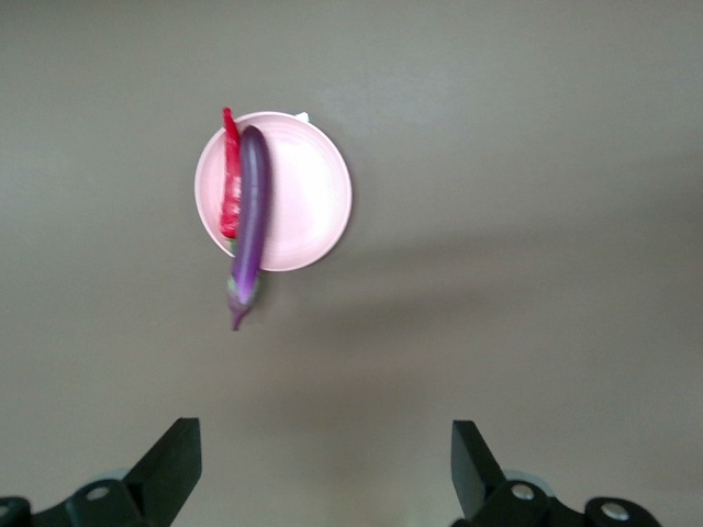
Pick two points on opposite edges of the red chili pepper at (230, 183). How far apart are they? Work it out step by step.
Real size ≈ 14.3 cm
Opposite edges: (229, 237), (232, 120)
Apparent size = sqrt((232 - 229)^2 + (237 - 120)^2) = 117 px
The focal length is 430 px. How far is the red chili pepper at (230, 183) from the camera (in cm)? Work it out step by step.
Depth = focal length * real size / apparent size = 430 * 14.3 / 117 = 52.6 cm
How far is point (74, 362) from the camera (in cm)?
63.1
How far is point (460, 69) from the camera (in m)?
0.505
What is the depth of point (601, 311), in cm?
55.8
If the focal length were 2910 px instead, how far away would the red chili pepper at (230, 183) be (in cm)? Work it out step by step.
Depth = focal length * real size / apparent size = 2910 * 14.3 / 117 = 355.7 cm
